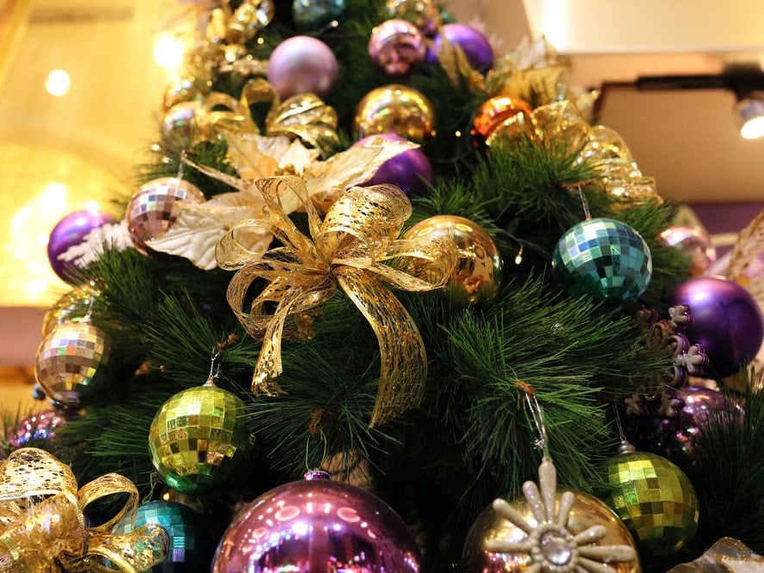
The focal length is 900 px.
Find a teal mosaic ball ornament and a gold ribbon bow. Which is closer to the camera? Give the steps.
Teal mosaic ball ornament: at (602, 261), depth ≈ 73.5 cm
Gold ribbon bow: at (332, 267), depth ≈ 66.4 cm
Depths: 66.4 < 73.5
Answer: gold ribbon bow
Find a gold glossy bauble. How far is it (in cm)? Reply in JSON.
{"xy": [469, 260], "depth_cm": 70.7}
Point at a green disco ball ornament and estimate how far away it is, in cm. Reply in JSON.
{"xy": [199, 437], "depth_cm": 67.7}
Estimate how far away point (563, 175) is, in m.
0.83
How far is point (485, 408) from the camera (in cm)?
65.3
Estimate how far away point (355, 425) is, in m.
0.68
